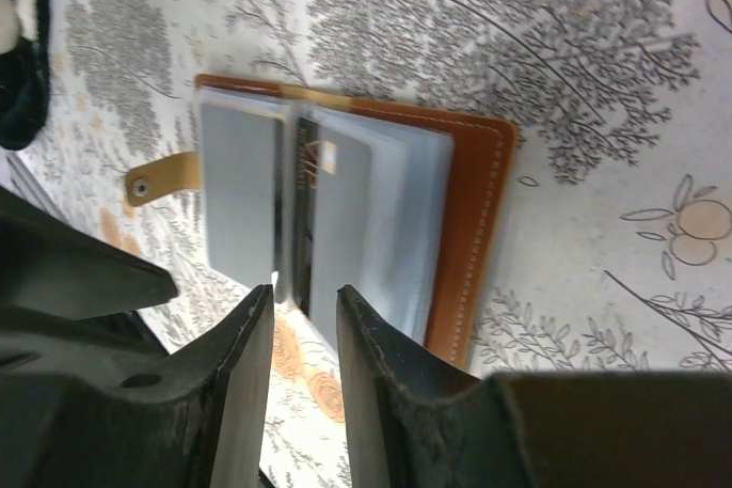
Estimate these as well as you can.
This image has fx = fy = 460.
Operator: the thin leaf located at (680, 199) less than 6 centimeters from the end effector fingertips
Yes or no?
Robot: no
